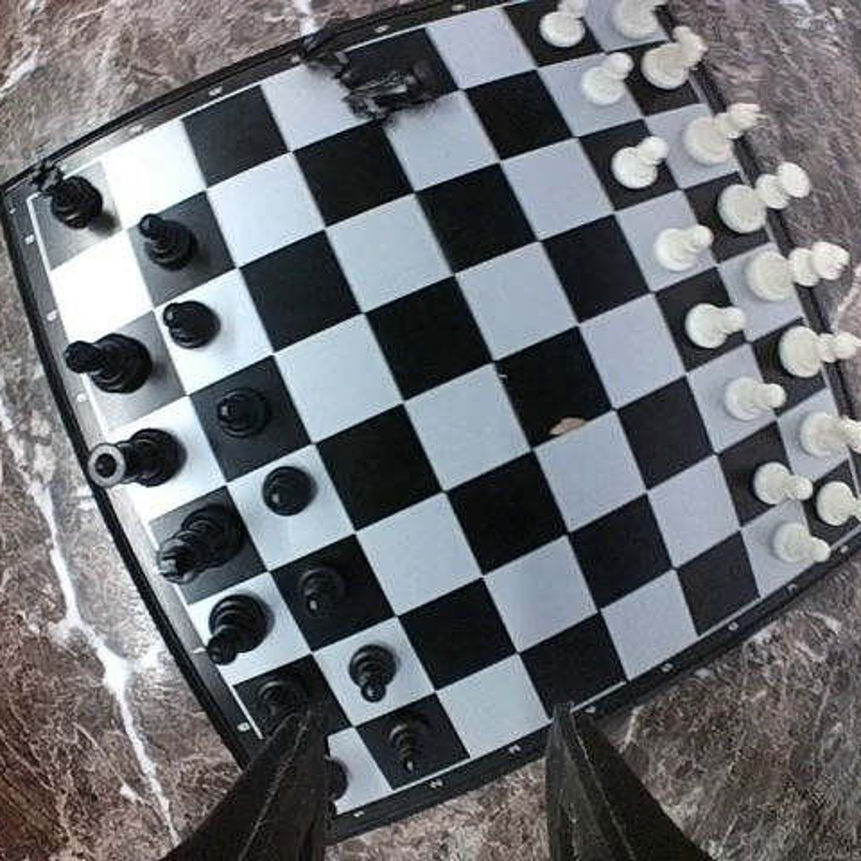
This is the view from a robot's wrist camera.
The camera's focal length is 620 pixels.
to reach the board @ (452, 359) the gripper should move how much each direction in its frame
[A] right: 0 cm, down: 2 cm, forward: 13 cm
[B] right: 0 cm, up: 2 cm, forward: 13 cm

B

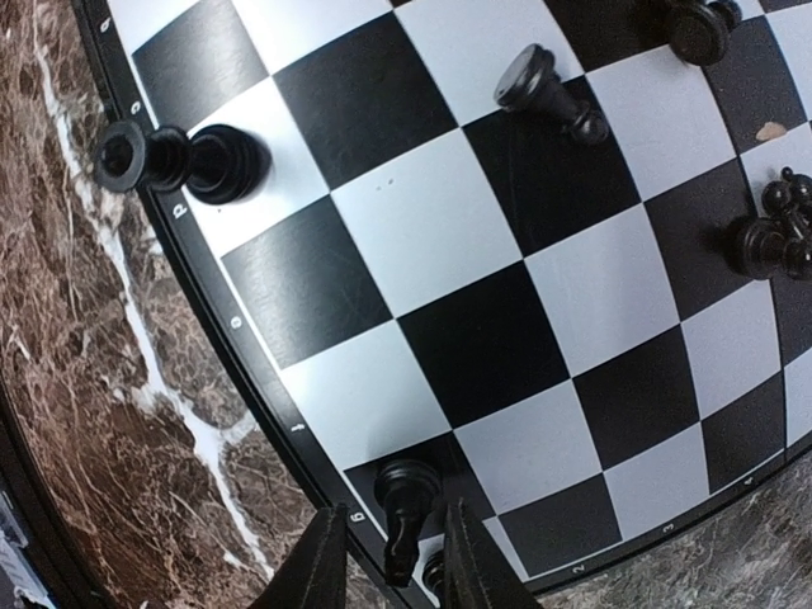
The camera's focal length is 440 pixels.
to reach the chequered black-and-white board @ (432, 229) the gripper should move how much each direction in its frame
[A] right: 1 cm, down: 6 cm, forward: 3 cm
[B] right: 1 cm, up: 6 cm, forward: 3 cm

B

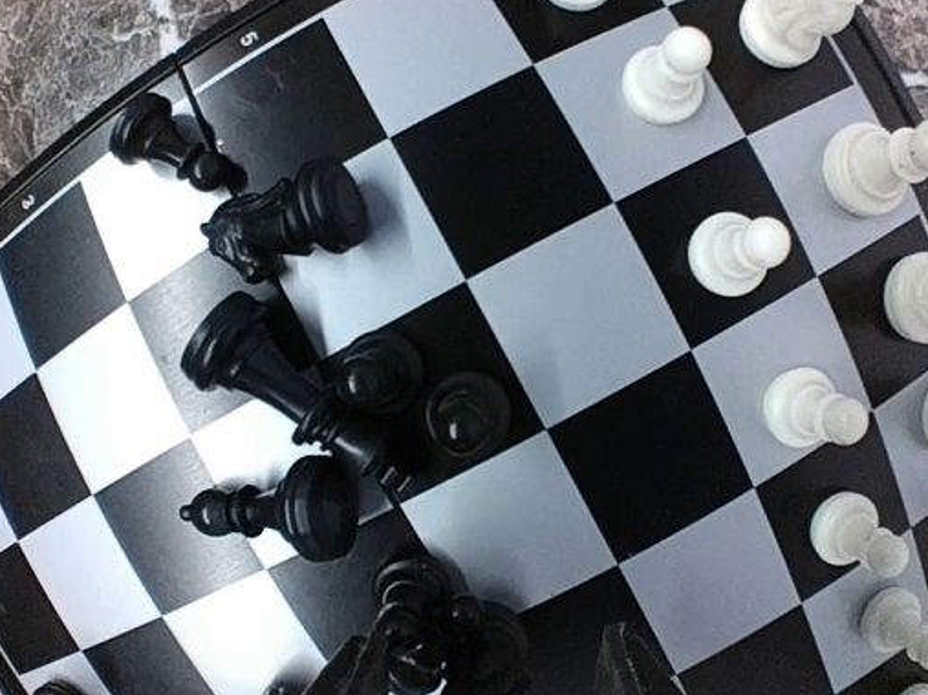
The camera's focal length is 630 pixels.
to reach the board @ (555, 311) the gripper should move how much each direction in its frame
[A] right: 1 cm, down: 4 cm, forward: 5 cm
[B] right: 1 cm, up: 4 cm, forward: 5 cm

B

